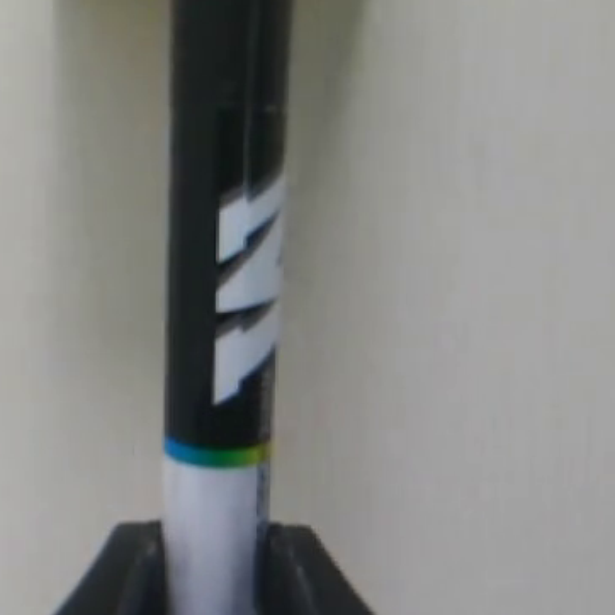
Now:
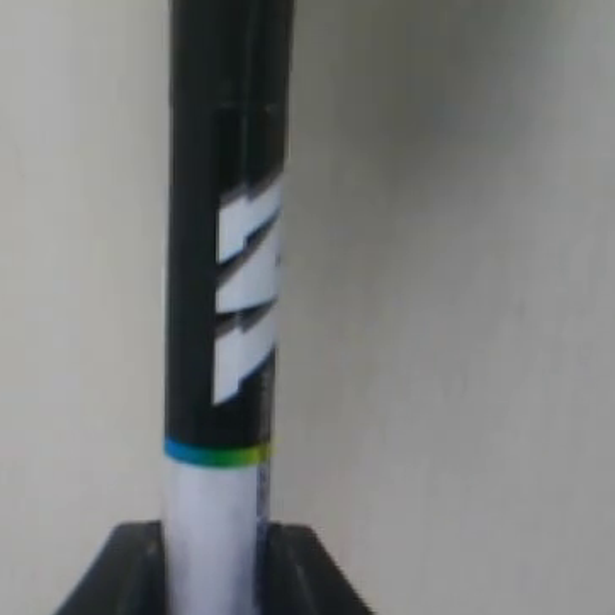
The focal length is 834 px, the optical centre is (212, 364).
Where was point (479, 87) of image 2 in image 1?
out of view
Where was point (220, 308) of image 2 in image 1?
moved
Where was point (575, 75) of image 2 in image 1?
out of view
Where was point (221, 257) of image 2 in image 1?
moved
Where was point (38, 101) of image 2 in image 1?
out of view
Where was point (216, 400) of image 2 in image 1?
moved
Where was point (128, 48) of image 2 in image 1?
out of view
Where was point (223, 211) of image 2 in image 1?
moved
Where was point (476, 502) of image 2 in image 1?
out of view
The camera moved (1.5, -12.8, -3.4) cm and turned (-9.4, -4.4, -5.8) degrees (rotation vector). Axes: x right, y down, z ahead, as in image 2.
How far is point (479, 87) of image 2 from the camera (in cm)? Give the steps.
Same point in image 1: out of view, so can't triangulate
Depth by eye ≈ 13.2 cm
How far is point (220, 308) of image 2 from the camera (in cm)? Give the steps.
Same point in image 1: it moved, so can't triangulate
Depth by eye ≈ 9.3 cm
